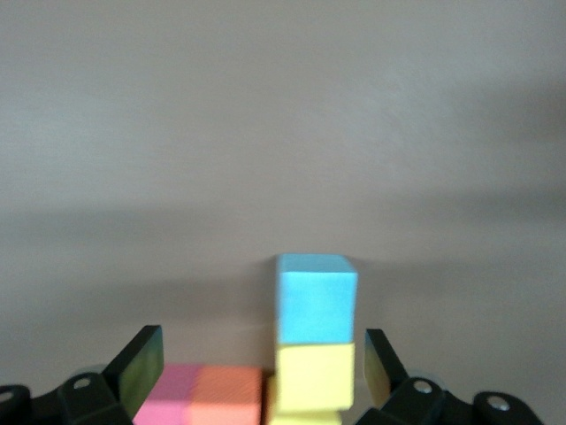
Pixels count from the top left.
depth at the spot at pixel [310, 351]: 281 mm
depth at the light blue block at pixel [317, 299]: 273 mm
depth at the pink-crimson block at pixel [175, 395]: 297 mm
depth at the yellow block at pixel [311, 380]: 286 mm
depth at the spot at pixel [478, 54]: 311 mm
